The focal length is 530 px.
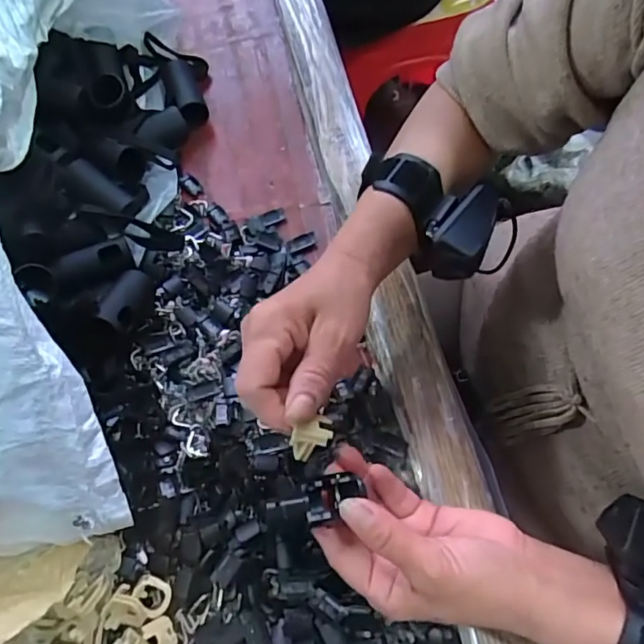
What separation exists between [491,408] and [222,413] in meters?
0.212

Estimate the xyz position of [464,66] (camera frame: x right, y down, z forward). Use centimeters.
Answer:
(9.0, -16.3, 34.1)

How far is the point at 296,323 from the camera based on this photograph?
27.7 centimetres

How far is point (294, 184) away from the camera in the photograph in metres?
0.477

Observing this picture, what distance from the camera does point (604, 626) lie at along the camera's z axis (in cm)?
26.0

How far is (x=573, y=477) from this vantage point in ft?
1.203

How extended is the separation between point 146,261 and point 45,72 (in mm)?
173

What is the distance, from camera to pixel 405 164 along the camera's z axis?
0.344 metres

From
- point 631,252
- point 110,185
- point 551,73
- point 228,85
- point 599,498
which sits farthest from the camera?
point 228,85

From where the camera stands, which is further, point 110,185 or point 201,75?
point 201,75

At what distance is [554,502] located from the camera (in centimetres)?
38.6

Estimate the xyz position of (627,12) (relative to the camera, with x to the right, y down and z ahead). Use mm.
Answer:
(142, -144, 253)

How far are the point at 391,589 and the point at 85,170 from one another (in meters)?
0.389

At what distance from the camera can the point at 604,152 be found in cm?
26.9

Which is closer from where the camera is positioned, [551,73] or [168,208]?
[551,73]

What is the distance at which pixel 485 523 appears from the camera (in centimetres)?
29.2

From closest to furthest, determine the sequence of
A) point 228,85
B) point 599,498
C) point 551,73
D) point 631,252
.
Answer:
1. point 631,252
2. point 551,73
3. point 599,498
4. point 228,85

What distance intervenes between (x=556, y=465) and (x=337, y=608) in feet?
0.592

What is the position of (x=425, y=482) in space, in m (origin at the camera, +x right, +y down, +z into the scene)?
(0.069, 0.107, 0.354)

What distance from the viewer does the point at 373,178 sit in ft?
1.130

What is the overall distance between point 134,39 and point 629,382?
0.501 m

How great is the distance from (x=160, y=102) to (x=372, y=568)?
449 mm

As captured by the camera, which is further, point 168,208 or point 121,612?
point 168,208
